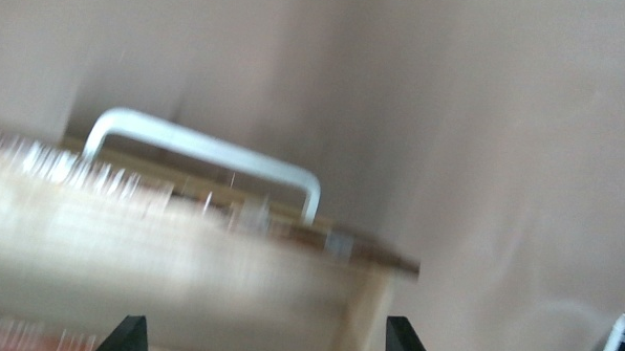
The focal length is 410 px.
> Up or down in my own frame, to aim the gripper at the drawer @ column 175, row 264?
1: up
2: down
2
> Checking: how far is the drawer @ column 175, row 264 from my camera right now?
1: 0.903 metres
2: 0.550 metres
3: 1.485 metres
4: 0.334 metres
4
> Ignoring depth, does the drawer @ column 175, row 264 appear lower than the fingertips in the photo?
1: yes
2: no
2
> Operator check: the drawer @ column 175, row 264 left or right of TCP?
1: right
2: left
2
